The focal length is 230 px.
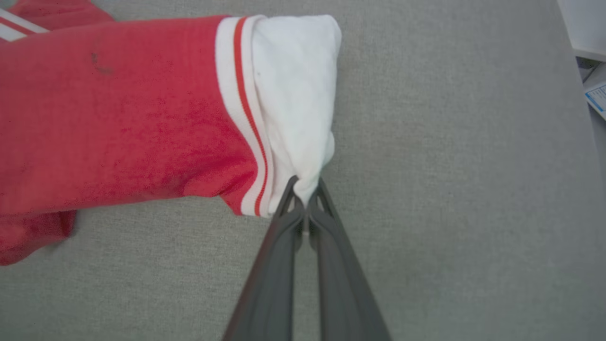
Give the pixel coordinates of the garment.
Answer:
[142,109]

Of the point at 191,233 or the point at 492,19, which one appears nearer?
the point at 191,233

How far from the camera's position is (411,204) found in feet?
0.592

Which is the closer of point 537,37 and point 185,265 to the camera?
point 185,265

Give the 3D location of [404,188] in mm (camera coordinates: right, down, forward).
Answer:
(82, 16, 182)

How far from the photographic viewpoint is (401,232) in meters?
0.176

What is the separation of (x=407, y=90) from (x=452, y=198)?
0.098 meters

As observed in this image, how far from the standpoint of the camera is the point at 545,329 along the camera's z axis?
16.5 cm

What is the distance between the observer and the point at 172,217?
169mm

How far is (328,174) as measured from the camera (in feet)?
0.590

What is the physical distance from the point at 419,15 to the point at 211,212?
26.1 cm

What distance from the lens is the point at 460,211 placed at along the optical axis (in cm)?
18.2

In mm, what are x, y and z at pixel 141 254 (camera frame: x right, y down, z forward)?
(-119, 64, 166)

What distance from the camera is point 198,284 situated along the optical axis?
16.5 cm

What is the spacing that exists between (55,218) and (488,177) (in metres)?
0.342

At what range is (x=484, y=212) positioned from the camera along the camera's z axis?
7.18 inches

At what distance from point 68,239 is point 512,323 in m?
0.348

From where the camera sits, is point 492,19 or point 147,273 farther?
point 492,19
